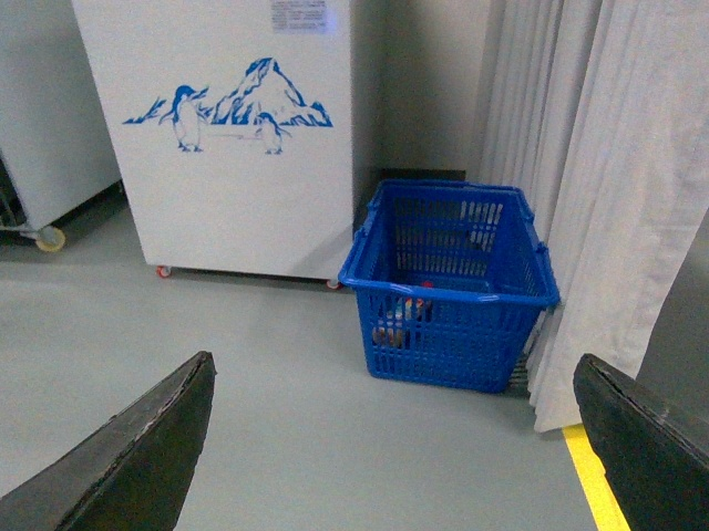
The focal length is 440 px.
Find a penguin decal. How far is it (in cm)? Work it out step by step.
Position in the image: (185, 115)
Endpoints: (179, 148), (186, 85)
Size in the image = √((186 - 179)² + (148 - 85)²) = 63 px
Physical size ≈ 13.2 cm
Distance = focal length × physical size / size in the image = 440 × 13.2 / 63 = 92.2 cm
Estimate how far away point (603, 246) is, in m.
0.562
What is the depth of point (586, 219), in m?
0.592
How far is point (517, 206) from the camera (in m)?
0.911
